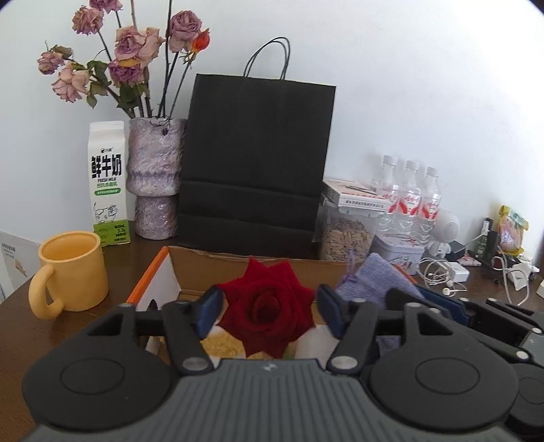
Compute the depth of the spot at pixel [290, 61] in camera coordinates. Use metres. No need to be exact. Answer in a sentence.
The spot at pixel [290, 61] sits about 0.46 m away.
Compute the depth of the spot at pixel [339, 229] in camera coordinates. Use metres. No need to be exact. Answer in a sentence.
The spot at pixel [339, 229] sits about 0.46 m away.
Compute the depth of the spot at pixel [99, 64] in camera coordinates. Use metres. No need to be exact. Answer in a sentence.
The spot at pixel [99, 64] sits about 0.33 m away.
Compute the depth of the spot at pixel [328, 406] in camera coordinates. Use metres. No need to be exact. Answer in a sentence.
The spot at pixel [328, 406] sits about 0.04 m away.
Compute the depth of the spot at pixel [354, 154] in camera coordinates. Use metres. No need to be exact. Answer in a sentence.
The spot at pixel [354, 154] sits about 0.53 m away.
